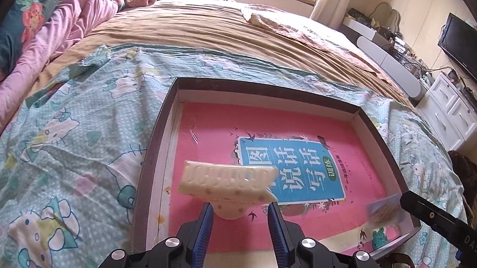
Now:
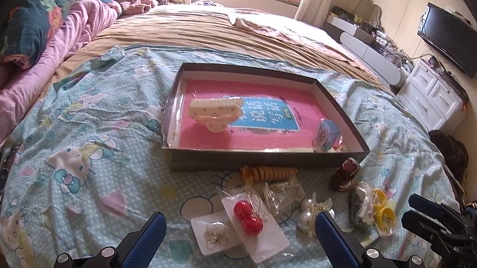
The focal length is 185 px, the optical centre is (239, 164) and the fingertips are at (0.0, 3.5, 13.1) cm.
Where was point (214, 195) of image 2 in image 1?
out of view
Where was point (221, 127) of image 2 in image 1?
[237, 211]
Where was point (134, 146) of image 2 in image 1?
[100, 239]
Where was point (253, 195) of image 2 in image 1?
out of view
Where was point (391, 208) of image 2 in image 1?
out of view
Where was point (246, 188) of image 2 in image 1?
out of view
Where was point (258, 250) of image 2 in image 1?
out of view
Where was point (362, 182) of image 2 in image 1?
[404, 265]
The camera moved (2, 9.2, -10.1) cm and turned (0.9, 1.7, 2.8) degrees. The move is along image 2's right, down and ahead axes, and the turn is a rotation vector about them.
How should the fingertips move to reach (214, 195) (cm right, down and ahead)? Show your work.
Match in image 1: out of view, so can't triangulate
Depth by eye ≈ 19.6 cm
Right of the camera = (x − centre x) × depth / focal length = (214 − 239) × 19.6 / 185 = -2.6 cm
Down from the camera = (y − centre y) × depth / focal length = (195 − 164) × 19.6 / 185 = 3.3 cm
From the fingertips = (right, down, depth) − fingertips = (-2.6, 3.3, 19.6) − (0.0, 3.5, 13.1) = (-2.6, -0.2, 6.5) cm
If I closed now, would that point be between the fingertips? no
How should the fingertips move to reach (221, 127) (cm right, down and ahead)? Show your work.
Match in image 1: (237, 211)
Lens distortion: small
Without the rotation = (237, 211) rotated by (-0.9, -1.7, -2.8) degrees = (234, 214)
Shift in y = 214 − 127 = 87 px
Pixels from centre = 214 − 164 = 50 px
Depth = (focal length × move down − pixels from centre × move ahead) / shift = (185 × 9.2 − 50 × (-10.1)) / 87 = (1702 − (-505)) / 87 = 2207 / 87 = 25.4 cm
Right of the camera = (x − centre x) × depth / focal length = (221 − 239) × 25.4 / 185 = -2.5 cm
Down from the camera = (y − centre y) × depth / focal length = (127 − 164) × 25.4 / 185 = -5.1 cm
From the fingertips = (right, down, depth) − fingertips = (-2.5, -5.1, 25.4) − (0.0, 3.5, 13.1) = (-2.5, -8.6, 12.3) cm
If I closed now, would that point be between the fingertips? no
